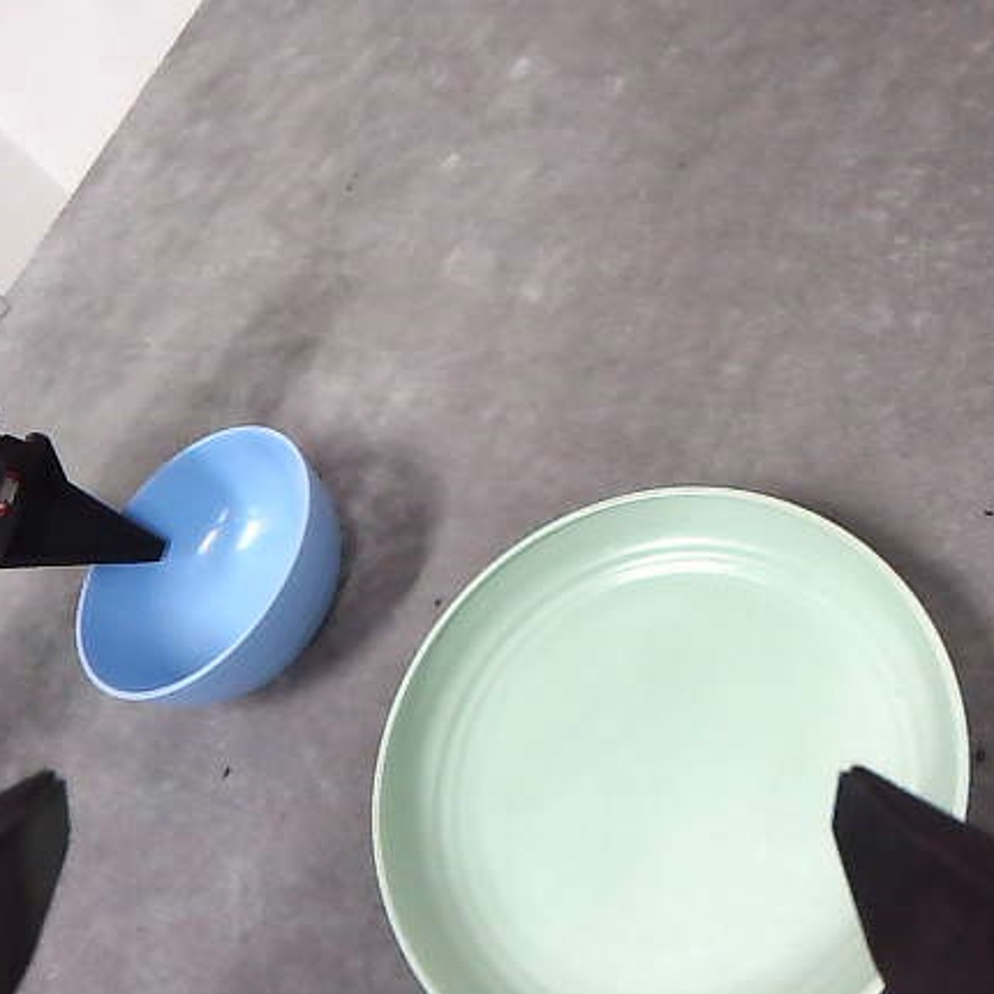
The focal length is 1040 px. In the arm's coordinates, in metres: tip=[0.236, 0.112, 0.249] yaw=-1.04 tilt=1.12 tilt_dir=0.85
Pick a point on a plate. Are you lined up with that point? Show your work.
Plate: pixel (662, 773)
Spot straight below the gripper: below the picture
Gap right in the picture ≈ -0.052 m
Gap up in the picture ≈ 0.103 m
Picture right, in the arm's axes = (cos(yaw), sin(yaw)) = (cos(-1.04), sin(-1.04)) = (0.506, -0.862)
Picture up, in the arm's axes = (-sin(yaw), cos(yaw)) = (0.862, 0.506)
Move = gap right * picture right + gap up * picture up = -0.052 * (0.506, -0.862) + 0.103 * (0.862, 0.506) = (0.062, 0.097) m
Target = tip + move = (0.236, 0.112) + (0.062, 0.097) = (0.298, 0.209) m
Distance to move = sqrt(0.062^2 + 0.097^2) = 0.115 m
Lined up (within 0.02 m)? 0.115 >= 0.02, so no
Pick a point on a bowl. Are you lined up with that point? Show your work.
Bowl: pixel (206, 567)
Spot straight below the gripper: below the picture
Gap right in the picture ≈ -0.261 m
Gap up in the picture ≈ 0.251 m
Picture right, in the arm's axes = (cos(yaw), sin(yaw)) = (cos(-1.04), sin(-1.04)) = (0.506, -0.862)
Picture up, in the arm's axes = (-sin(yaw), cos(yaw)) = (0.862, 0.506)
Move = gap right * picture right + gap up * picture up = -0.261 * (0.506, -0.862) + 0.251 * (0.862, 0.506) = (0.084, 0.352) m
Target = tip + move = (0.236, 0.112) + (0.084, 0.352) = (0.320, 0.464) m
Distance to move = sqrt(0.084^2 + 0.352^2) = 0.362 m
Lined up (within 0.02 m)? 0.362 >= 0.02, so no
